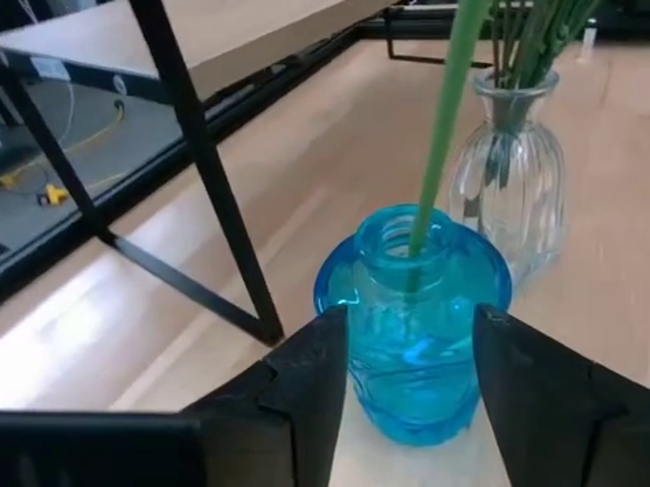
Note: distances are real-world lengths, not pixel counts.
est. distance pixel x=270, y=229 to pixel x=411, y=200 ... 4.2 inches
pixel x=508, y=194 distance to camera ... 8.3 inches
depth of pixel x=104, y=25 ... 9.8 inches
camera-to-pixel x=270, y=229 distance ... 13.1 inches
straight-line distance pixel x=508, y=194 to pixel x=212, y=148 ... 5.4 inches
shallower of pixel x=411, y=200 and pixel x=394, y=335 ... pixel x=394, y=335
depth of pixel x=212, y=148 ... 6.9 inches
